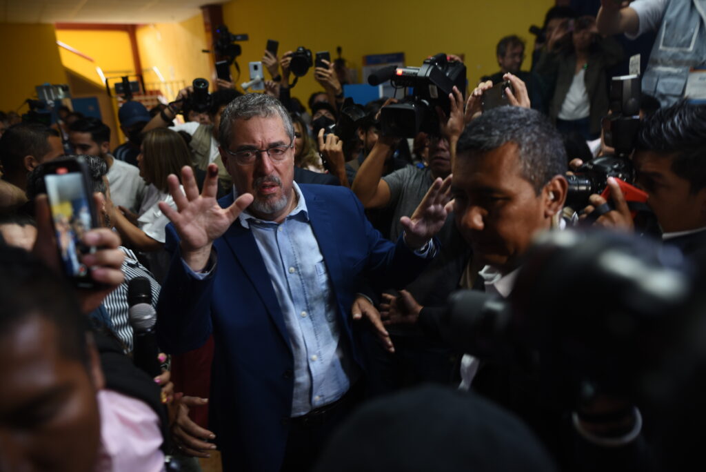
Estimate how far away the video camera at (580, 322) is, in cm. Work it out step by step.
Endpoints: (444, 313), (681, 313)
Real size: about 17.3 cm
Size in pixels = 681 - 444 = 237 px
Focal length: about 470 px
Depth = focal length * real size / size in pixels = 470 * 17.3 / 237 = 34.3 cm
